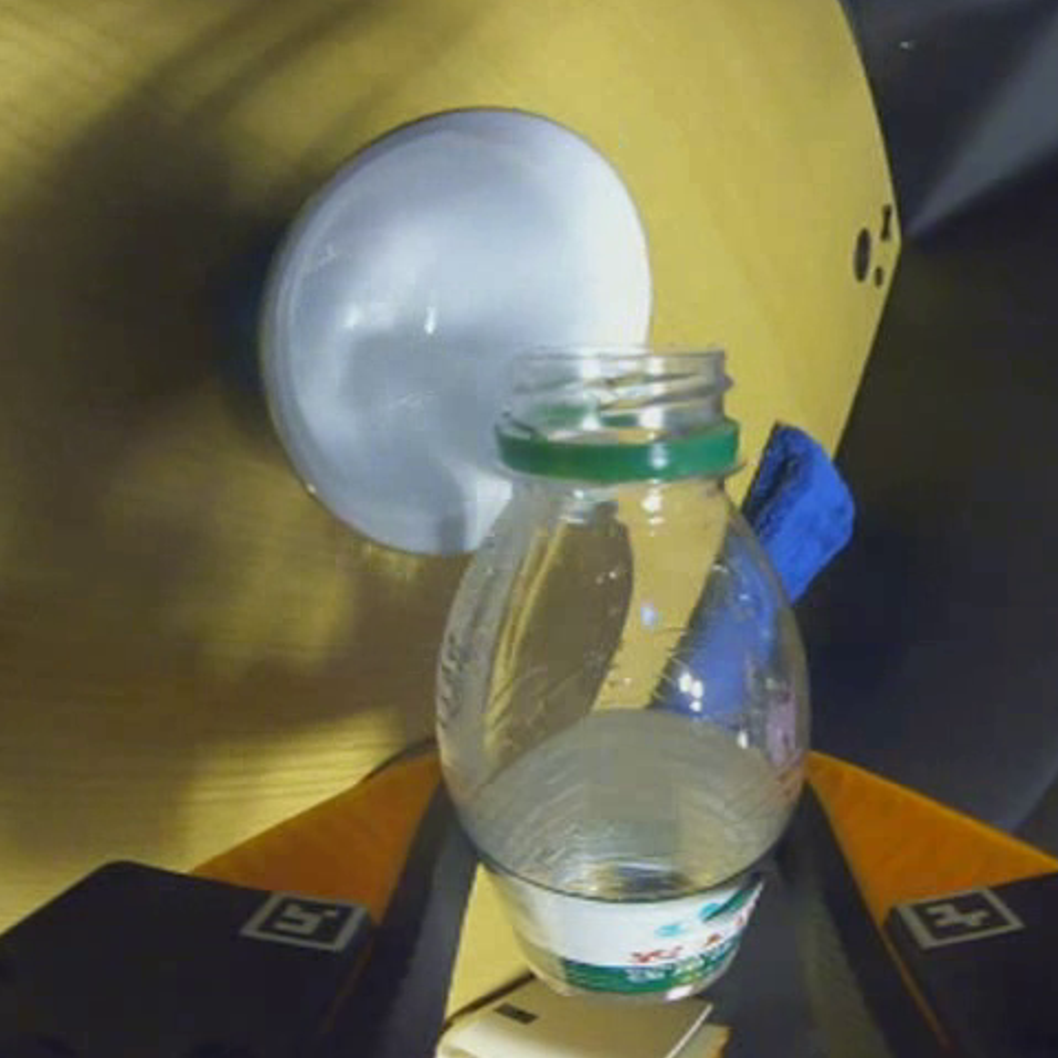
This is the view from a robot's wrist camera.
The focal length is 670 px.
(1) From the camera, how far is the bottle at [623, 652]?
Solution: Maybe 0.097 metres.
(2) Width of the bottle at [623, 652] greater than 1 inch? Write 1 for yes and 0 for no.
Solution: 1
